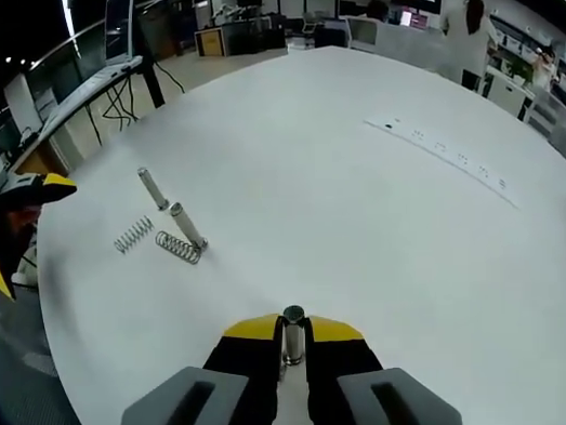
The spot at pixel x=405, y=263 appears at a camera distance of 185 mm.
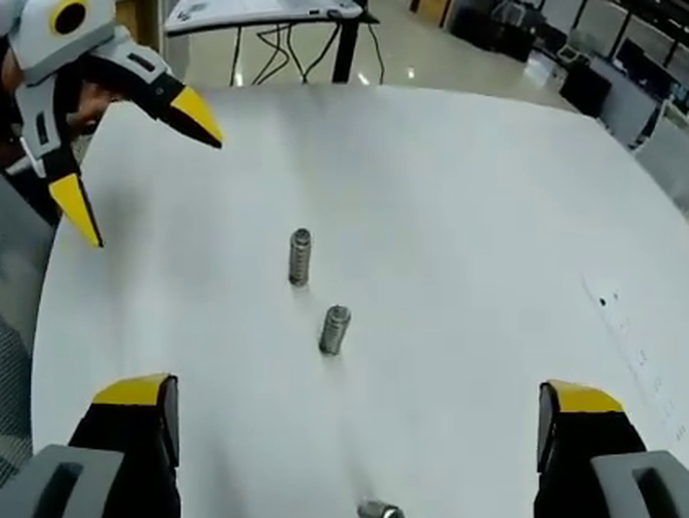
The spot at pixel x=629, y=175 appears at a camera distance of 593 mm.
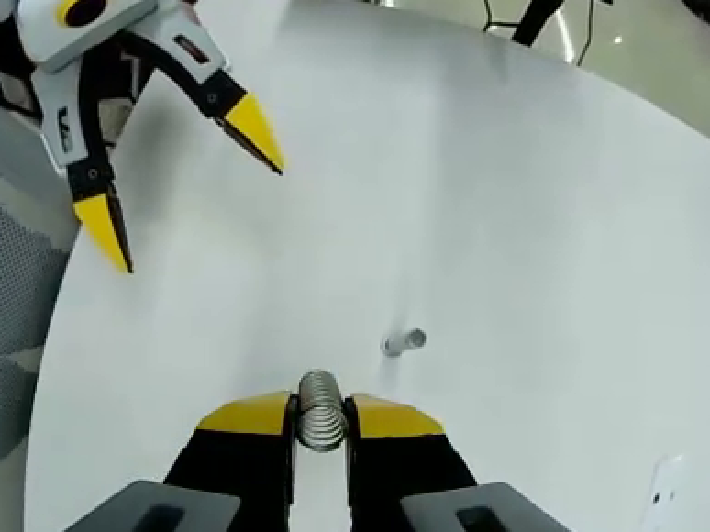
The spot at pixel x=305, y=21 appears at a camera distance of 345 mm.
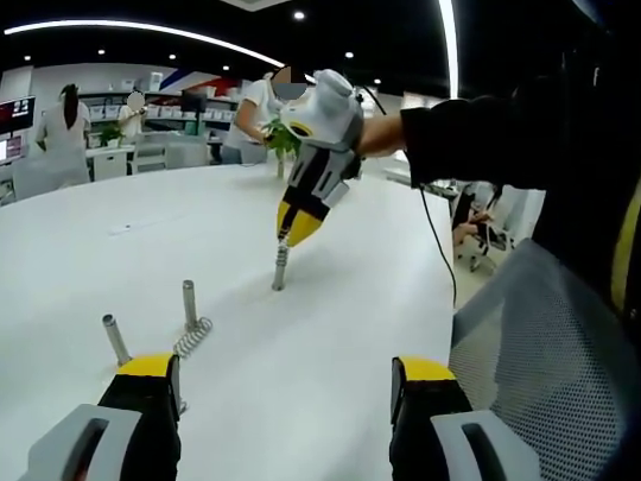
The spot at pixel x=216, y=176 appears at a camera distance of 991 mm.
